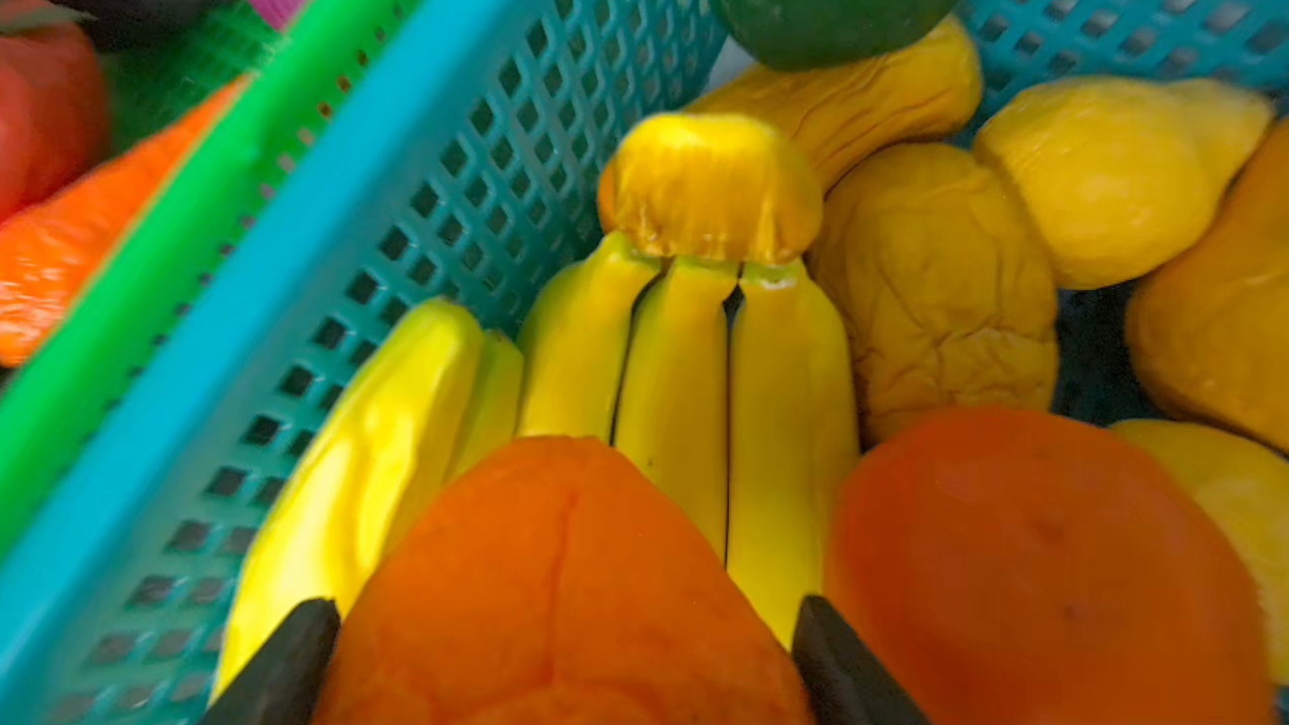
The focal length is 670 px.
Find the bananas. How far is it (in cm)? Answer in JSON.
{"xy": [671, 356], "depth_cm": 14.0}
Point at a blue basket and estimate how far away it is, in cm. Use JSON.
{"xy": [297, 211], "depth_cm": 12.1}
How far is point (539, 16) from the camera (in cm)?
14.4
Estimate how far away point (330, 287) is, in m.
0.128
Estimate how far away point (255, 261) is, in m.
0.119
